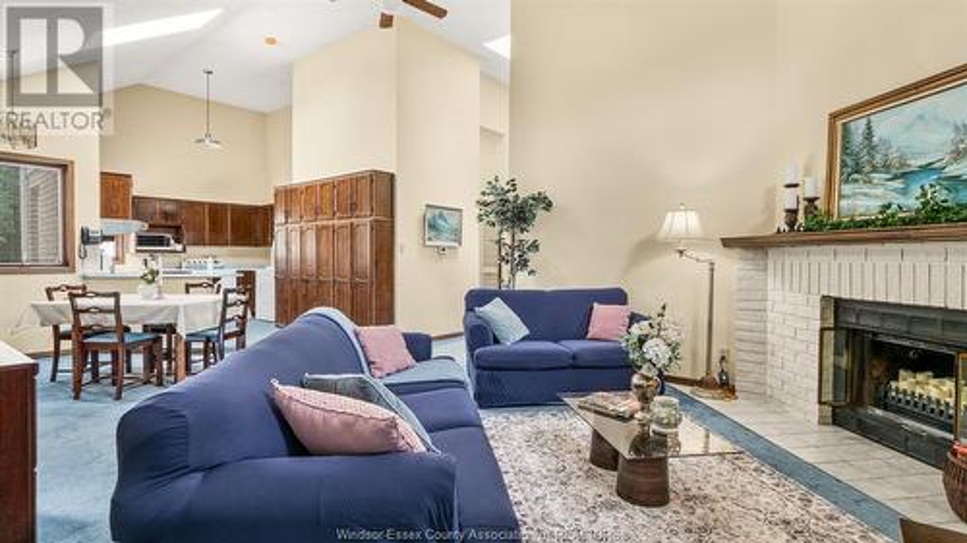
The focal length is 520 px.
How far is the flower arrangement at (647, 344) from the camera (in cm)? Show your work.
Edges: (638, 319), (668, 374)
Physical span: about 30.5 cm
Span in the image = sqrt((668 - 638)^2 + (374 - 319)^2) = 63 px
Distance from the camera = focal length * physical span / span in the image = 520 * 30.5 / 63 = 251.7 cm
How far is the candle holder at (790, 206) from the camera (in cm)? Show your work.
Edges: (791, 182), (791, 231)
Physical span: about 36.5 cm
Span in the image = 231 - 182 = 49 px
Distance from the camera = focal length * physical span / span in the image = 520 * 36.5 / 49 = 387.3 cm
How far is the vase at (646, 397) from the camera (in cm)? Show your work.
Edges: (653, 375), (640, 424)
Physical span: about 24.8 cm
Span in the image = sqrt((653 - 640)^2 + (424 - 375)^2) = 51 px
Distance from the camera = focal length * physical span / span in the image = 520 * 24.8 / 51 = 252.9 cm
